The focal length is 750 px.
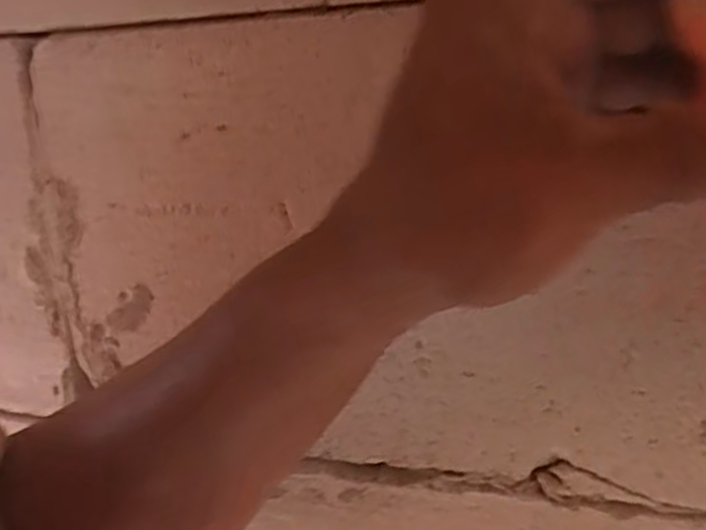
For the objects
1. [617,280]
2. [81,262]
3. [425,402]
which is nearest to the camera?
[617,280]

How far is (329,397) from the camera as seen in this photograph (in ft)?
0.84

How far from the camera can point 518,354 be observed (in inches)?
12.01

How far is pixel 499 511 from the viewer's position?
1.073 feet

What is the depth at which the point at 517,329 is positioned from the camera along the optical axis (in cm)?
30.2

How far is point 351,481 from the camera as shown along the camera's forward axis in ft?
1.16

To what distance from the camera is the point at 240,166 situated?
330 millimetres

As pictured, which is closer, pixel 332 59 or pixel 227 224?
pixel 332 59

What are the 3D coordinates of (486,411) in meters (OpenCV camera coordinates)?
(0.057, 0.063, 0.316)

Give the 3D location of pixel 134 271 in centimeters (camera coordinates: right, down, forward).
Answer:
(-10.6, 0.3, 36.6)

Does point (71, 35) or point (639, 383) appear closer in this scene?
point (639, 383)

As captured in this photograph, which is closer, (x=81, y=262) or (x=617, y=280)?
(x=617, y=280)

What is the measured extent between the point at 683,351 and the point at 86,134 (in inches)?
10.93

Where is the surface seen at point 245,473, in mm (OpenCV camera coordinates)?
(-38, 75, 268)

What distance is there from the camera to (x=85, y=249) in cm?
37.4

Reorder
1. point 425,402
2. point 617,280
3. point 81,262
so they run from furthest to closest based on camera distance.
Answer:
point 81,262
point 425,402
point 617,280

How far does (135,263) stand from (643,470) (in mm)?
247

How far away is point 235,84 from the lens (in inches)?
12.68

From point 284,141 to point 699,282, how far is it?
0.17 meters

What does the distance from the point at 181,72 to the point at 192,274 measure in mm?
92

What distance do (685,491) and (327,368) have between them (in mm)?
161

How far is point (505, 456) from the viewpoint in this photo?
12.56 inches
